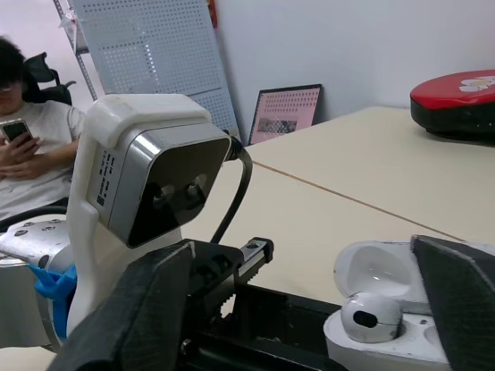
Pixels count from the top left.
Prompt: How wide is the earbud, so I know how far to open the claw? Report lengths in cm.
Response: 1.6

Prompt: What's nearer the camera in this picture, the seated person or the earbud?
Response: earbud

